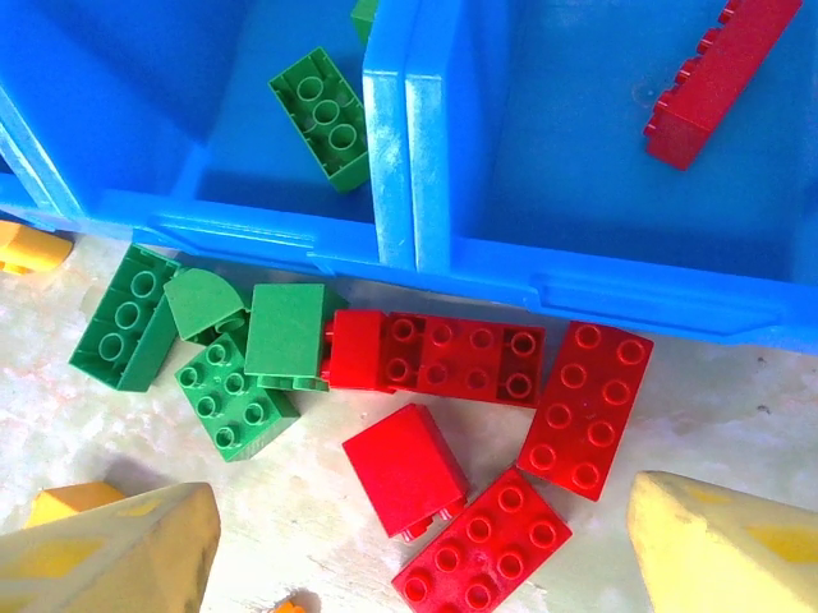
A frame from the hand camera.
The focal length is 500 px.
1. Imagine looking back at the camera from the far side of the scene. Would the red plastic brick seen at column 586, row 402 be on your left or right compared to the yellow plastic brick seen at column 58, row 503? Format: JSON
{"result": "left"}
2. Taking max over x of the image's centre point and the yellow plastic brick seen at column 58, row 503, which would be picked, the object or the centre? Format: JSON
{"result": "the centre"}
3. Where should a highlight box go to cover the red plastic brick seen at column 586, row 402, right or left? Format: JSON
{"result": "right"}
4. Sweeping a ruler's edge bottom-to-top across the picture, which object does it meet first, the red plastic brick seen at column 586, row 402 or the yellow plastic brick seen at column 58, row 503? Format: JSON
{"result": "the yellow plastic brick"}
